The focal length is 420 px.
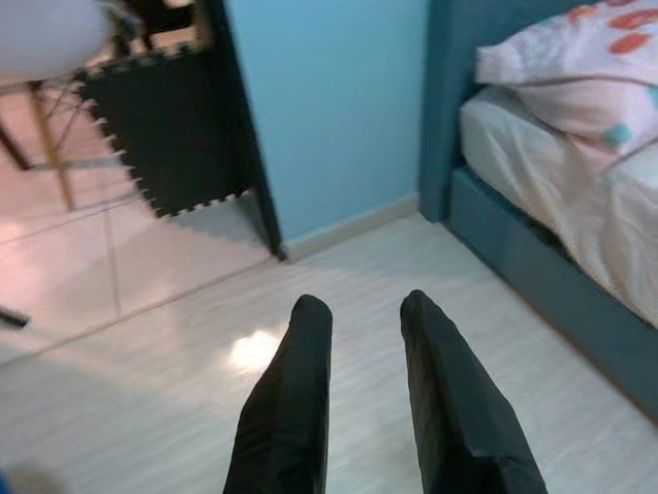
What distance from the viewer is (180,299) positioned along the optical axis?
1.072 meters

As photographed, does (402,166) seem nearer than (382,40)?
No

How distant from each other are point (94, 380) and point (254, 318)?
36.8cm

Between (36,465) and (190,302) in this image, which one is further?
(190,302)

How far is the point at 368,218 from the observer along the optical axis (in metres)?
1.143

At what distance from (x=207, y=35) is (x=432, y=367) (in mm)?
886

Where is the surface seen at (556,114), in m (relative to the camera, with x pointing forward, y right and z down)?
(0.689, 0.377, -0.220)

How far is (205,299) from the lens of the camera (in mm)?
1067

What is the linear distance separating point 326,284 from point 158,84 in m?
0.595

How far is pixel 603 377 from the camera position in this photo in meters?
0.827

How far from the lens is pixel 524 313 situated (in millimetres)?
938

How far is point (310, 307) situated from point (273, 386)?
26mm

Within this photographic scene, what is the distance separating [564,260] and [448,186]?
35.2 centimetres

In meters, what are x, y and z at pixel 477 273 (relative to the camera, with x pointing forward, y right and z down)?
(1.032, 0.367, 0.065)

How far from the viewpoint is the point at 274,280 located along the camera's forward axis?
109.3cm

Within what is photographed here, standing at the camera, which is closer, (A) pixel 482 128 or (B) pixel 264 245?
(A) pixel 482 128

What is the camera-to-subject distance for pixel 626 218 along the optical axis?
62.5cm

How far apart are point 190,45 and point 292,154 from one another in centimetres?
29.8

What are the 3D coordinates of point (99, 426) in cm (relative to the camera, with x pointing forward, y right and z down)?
(85.7, -46.9, 36.6)

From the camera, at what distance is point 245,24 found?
0.720m

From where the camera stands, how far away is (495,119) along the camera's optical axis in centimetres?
81.7
